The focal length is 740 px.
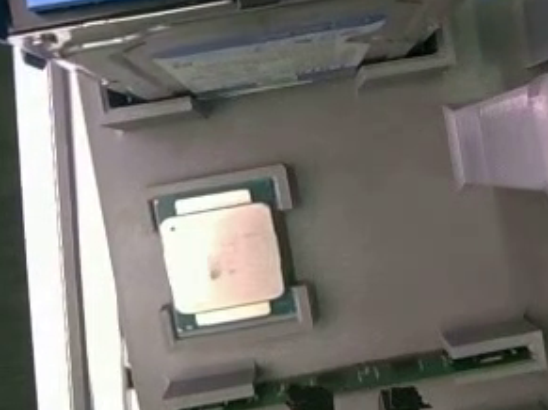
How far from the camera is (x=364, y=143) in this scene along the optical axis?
0.292 metres

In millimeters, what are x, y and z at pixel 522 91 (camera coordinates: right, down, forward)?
(61, -28, 178)

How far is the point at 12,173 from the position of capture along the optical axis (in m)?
1.157

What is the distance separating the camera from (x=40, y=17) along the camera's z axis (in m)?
0.147

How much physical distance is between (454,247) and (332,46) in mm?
118

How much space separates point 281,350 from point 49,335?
0.095 metres

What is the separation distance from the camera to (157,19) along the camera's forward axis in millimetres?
149

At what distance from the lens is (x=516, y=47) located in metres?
0.288

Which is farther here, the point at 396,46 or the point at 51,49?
the point at 396,46

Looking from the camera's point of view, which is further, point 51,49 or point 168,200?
point 168,200

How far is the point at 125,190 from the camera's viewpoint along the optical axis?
0.298 metres

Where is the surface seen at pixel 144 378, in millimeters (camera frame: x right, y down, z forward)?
(-52, 70, 303)

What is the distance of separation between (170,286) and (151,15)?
0.549ft

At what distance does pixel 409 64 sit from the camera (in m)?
0.253

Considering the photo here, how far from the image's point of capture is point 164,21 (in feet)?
0.500

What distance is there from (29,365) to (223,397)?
3.208 feet

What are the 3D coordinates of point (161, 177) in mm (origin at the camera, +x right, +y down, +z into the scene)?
(-44, -11, 296)

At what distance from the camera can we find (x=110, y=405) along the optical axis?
12.26 inches

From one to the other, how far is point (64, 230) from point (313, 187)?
103 mm

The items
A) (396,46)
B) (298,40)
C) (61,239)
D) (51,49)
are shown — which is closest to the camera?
(51,49)

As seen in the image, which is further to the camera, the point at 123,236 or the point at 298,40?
the point at 123,236

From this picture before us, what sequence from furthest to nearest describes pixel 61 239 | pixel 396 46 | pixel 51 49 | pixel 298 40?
1. pixel 61 239
2. pixel 396 46
3. pixel 298 40
4. pixel 51 49

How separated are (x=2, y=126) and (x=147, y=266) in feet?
3.082
